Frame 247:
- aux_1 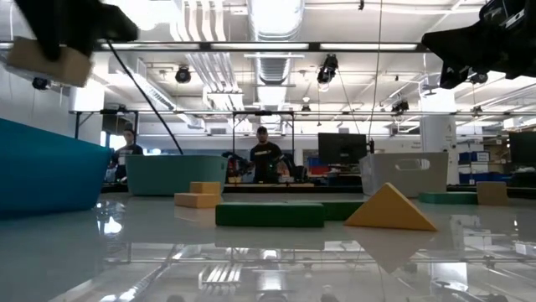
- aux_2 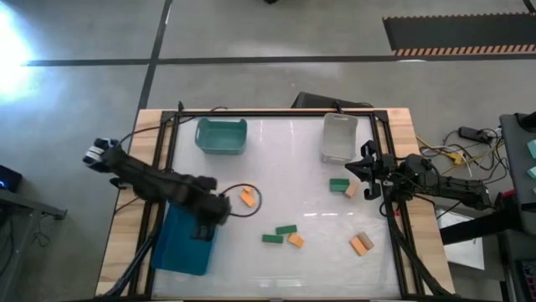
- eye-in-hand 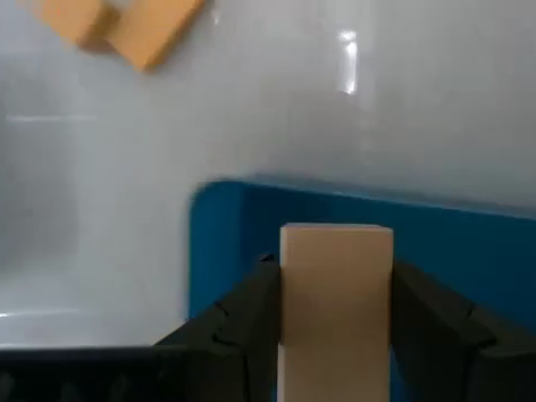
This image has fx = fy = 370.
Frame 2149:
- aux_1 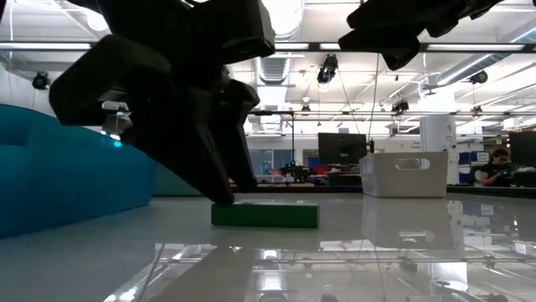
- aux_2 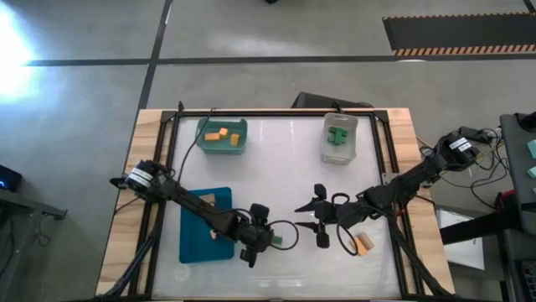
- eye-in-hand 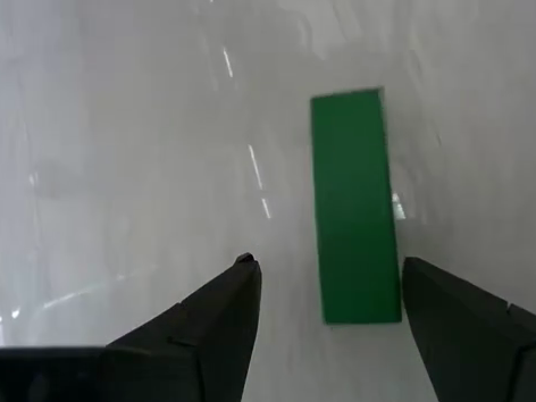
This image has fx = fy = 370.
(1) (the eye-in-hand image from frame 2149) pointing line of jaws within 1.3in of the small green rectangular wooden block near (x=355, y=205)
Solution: yes
